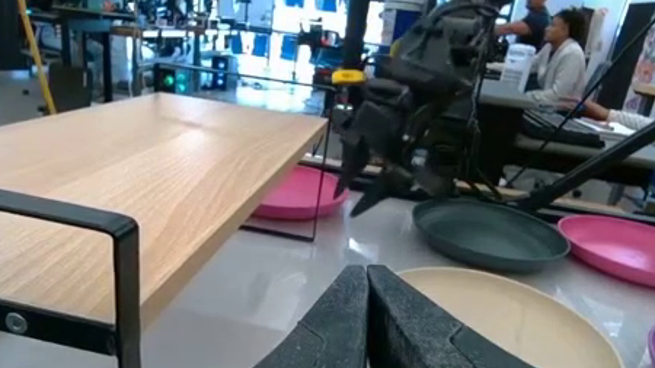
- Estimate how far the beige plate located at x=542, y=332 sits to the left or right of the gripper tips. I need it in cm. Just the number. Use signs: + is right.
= +18.0
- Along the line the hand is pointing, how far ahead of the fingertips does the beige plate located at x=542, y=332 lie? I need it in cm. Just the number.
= 25.5
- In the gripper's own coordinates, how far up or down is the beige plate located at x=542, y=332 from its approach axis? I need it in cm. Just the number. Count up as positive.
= -18.3
